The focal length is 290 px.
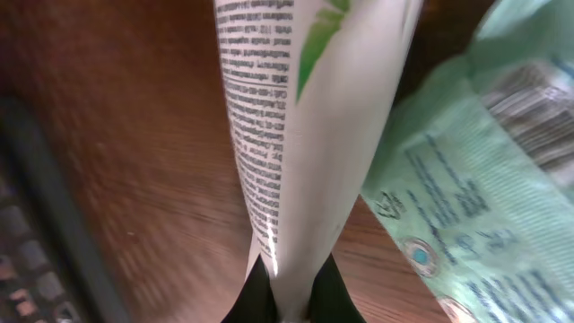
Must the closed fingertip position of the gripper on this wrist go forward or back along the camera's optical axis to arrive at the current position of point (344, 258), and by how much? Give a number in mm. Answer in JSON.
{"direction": "forward", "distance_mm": 43}

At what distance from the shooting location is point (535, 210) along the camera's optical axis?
0.204 ft

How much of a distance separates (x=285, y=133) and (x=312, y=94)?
0.011m

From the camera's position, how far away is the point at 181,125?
0.168m

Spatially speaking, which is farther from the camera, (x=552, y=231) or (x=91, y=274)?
(x=91, y=274)

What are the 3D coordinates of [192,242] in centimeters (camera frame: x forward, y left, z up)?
(21.0, 6.9, -5.8)

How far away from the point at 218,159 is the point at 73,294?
27.2cm

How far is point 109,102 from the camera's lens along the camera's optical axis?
20.2 cm

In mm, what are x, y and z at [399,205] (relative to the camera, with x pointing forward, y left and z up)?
(93, -36, -14)

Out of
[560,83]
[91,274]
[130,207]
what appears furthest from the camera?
[91,274]

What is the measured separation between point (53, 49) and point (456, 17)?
0.268 meters

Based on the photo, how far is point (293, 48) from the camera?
0.061 m

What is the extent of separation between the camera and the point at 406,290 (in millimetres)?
125

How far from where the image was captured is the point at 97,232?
0.310 metres

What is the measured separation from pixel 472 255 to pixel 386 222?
0.028 metres

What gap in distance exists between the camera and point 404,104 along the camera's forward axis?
0.092 metres

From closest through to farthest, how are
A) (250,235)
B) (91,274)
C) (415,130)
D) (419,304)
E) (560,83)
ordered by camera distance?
(560,83) < (415,130) < (419,304) < (250,235) < (91,274)

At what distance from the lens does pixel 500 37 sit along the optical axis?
0.205 ft

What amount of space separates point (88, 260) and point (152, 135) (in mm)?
226

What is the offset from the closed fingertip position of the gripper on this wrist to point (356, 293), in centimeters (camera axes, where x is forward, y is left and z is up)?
(4.7, -3.5, -3.1)

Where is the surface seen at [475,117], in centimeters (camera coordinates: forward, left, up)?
(6.9, -4.5, 1.1)

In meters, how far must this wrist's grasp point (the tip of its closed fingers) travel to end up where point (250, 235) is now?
0.078

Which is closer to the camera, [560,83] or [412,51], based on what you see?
[560,83]

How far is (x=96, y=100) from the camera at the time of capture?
0.211m

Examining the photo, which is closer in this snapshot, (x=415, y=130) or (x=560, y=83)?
(x=560, y=83)

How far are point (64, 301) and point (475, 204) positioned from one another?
14.85 inches

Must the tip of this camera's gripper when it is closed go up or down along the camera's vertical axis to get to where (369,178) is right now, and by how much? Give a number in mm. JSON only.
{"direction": "up", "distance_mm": 28}
